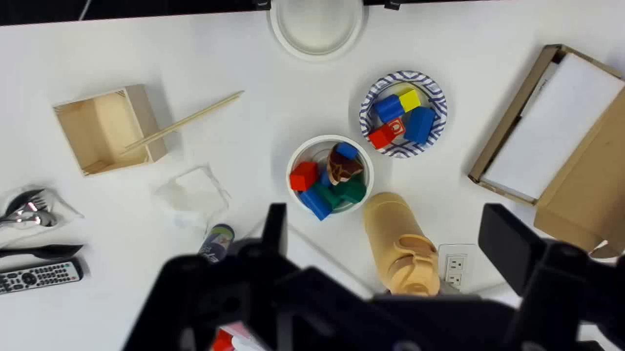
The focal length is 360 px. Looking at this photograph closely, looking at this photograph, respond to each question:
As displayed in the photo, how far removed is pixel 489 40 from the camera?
59.6 cm

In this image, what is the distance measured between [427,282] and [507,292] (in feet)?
1.297

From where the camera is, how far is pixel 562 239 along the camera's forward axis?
698mm

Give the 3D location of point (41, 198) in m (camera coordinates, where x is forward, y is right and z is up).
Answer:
(0.687, -0.524, -0.042)

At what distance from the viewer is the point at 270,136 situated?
65.0 centimetres

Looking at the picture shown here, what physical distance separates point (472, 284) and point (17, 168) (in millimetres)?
937

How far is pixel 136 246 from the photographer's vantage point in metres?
0.727

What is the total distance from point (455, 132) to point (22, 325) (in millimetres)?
1003

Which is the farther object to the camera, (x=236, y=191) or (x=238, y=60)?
(x=236, y=191)

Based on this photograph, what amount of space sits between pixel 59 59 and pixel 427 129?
2.084 feet

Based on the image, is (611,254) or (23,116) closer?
(23,116)

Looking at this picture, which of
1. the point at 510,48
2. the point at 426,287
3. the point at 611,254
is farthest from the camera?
the point at 611,254

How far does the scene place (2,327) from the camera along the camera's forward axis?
797 mm

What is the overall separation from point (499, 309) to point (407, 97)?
0.553 meters

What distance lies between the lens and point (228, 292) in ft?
0.368

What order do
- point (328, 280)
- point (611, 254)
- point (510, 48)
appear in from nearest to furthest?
1. point (328, 280)
2. point (510, 48)
3. point (611, 254)

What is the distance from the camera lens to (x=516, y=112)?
62.0 centimetres

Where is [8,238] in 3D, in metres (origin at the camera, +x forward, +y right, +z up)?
(0.713, -0.610, -0.125)

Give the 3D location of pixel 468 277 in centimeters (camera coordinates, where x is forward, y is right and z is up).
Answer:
(76.5, 32.9, -21.6)

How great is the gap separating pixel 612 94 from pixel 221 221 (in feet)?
2.393

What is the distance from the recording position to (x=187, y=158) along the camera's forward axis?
0.665m

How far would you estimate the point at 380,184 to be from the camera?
68.6cm
